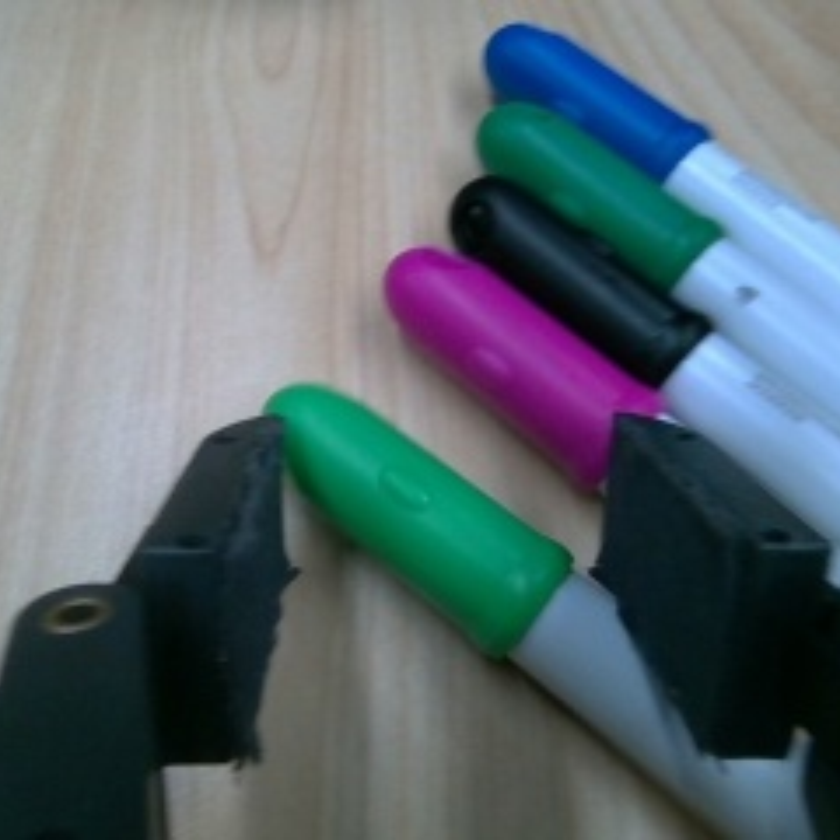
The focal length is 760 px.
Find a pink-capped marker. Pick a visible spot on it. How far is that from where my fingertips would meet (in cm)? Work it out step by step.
Where the fingertips would meet: pixel (440, 465), depth: about 11.2 cm
Pink-capped marker: pixel (470, 323), depth: about 11.4 cm
Ahead = object depth - fingertip depth = 11.4 - 11.2 = 0.2 cm
Right of the fingertips: about 0.5 cm
Down from the fingertips: about -2.1 cm
Straight-line distance = sqrt(ahead^2 + right^2 + down^2) = sqrt(0.2^2 + 0.5^2 + (-2.1)^2) = 2.2 cm
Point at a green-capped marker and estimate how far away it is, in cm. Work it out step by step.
Position in the image: (537, 152)
Edge pixels: (489, 118), (693, 259)
Size in the image = sqrt((693 - 489)^2 + (259 - 118)^2) = 248 px
Actual size: about 4.3 cm
Depth = focal length * actual size / size in the image = 760 * 4.3 / 248 = 13.2 cm
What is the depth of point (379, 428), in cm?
9.5
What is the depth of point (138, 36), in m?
0.16
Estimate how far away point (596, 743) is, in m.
0.10
